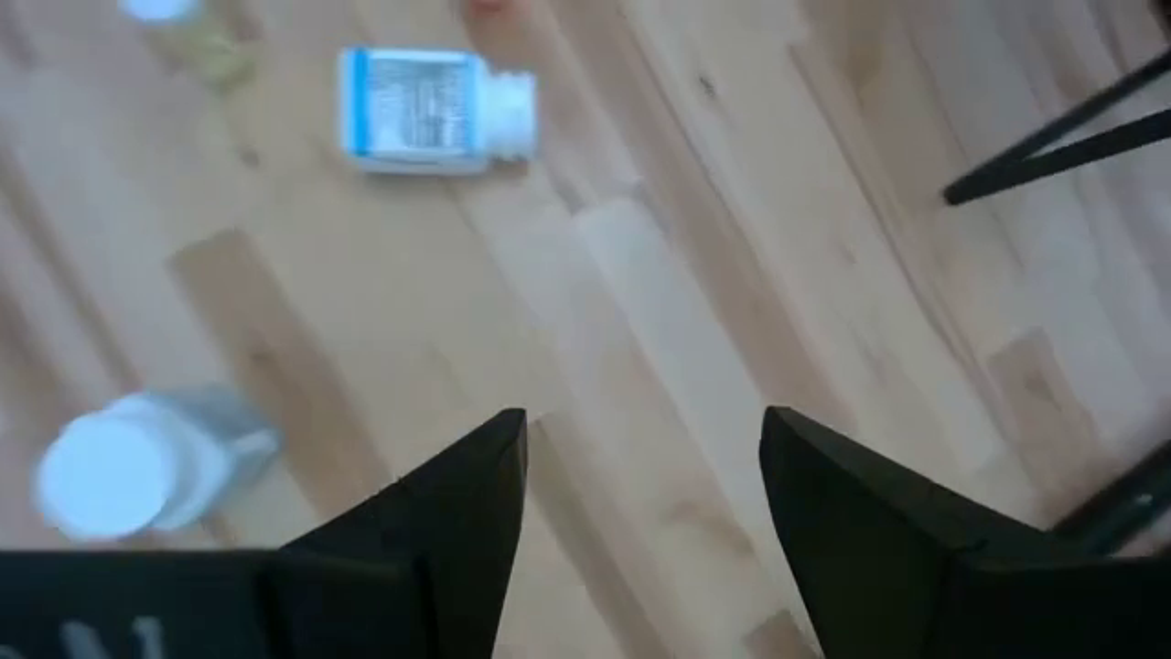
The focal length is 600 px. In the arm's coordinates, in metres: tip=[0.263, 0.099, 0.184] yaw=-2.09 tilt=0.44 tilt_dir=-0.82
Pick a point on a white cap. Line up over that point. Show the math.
White cap: at (509, 127)
Where the gripper would land: (563, 392)
Error right in the picture ≈ -0.029 m
Error up in the picture ≈ 0.122 m
Picture right, in the arm's axes = (cos(yaw), sin(yaw)) = (cos(-2.09), sin(-2.09)) = (-0.496, -0.868)
Picture up, in the arm's axes = (-sin(yaw), cos(yaw)) = (0.868, -0.496)
Move = error right · picture right + error up · picture up = -0.029 · (-0.496, -0.868) + 0.122 · (0.868, -0.496) = (0.120, -0.035) m
Target = tip + move = (0.263, 0.099) + (0.120, -0.035) = (0.383, 0.064) m
Distance to move = √(0.120² + (-0.035)²) = 0.125 m
Already lined up (within 0.02 m)? 0.125 ≥ 0.02, so no
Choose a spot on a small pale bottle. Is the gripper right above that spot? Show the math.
Small pale bottle: at (193, 30)
Where the gripper would land: (563, 392)
Error right in the picture ≈ -0.158 m
Error up in the picture ≈ 0.149 m
Picture right, in the arm's axes = (cos(yaw), sin(yaw)) = (cos(-2.09), sin(-2.09)) = (-0.496, -0.868)
Picture up, in the arm's axes = (-sin(yaw), cos(yaw)) = (0.868, -0.496)
Move = error right · picture right + error up · picture up = -0.158 · (-0.496, -0.868) + 0.149 · (0.868, -0.496) = (0.208, 0.063) m
Target = tip + move = (0.263, 0.099) + (0.208, 0.063) = (0.471, 0.162) m
Distance to move = √(0.208² + 0.063²) = 0.217 m
Lined up (within 0.02 m)? 0.217 ≥ 0.02, so no
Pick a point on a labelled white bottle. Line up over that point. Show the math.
Labelled white bottle: at (152, 458)
Where the gripper would land: (563, 392)
Error right in the picture ≈ -0.145 m
Error up in the picture ≈ -0.018 m
Picture right, in the arm's axes = (cos(yaw), sin(yaw)) = (cos(-2.09), sin(-2.09)) = (-0.496, -0.868)
Picture up, in the arm's axes = (-sin(yaw), cos(yaw)) = (0.868, -0.496)
Move = error right · picture right + error up · picture up = -0.145 · (-0.496, -0.868) + (-0.018) · (0.868, -0.496) = (0.056, 0.135) m
Target = tip + move = (0.263, 0.099) + (0.056, 0.135) = (0.319, 0.234) m
Distance to move = √(0.056² + 0.135²) = 0.146 m
Already lined up (within 0.02 m)? 0.146 ≥ 0.02, so no
